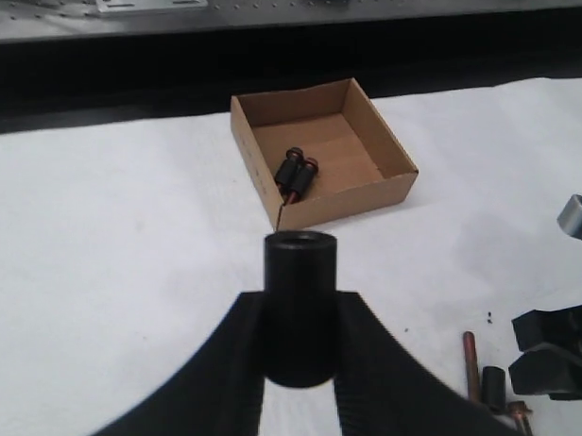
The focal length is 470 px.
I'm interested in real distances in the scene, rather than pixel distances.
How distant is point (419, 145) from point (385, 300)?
0.698 ft

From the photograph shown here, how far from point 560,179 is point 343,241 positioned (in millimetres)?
286

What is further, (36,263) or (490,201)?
(490,201)

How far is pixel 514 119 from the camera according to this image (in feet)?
1.970

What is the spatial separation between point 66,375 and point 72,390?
1.3cm

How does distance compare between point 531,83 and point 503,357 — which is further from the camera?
point 531,83

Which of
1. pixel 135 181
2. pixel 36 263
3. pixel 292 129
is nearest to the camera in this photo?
pixel 36 263

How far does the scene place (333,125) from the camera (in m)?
0.549

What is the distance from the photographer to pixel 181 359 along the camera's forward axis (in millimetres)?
376

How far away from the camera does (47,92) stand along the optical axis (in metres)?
0.530

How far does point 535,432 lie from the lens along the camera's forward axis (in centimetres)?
38.1

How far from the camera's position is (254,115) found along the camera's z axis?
0.518m

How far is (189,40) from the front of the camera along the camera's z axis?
53.6 cm

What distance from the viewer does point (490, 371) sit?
1.277 feet

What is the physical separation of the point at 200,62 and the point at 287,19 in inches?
4.69

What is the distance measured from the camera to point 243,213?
0.462 meters

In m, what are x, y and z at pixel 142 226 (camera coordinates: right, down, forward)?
(-0.139, 0.007, 0.439)

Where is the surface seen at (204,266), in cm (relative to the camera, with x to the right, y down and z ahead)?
(-7.8, 4.4, 42.4)

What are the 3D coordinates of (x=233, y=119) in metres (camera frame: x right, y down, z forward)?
(-0.062, -0.106, 0.499)

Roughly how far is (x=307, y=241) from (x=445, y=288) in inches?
14.40

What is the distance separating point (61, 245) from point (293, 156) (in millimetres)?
235

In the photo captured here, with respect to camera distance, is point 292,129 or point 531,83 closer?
point 292,129

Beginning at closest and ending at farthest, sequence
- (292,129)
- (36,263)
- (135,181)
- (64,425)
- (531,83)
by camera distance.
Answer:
(64,425) < (36,263) < (135,181) < (292,129) < (531,83)
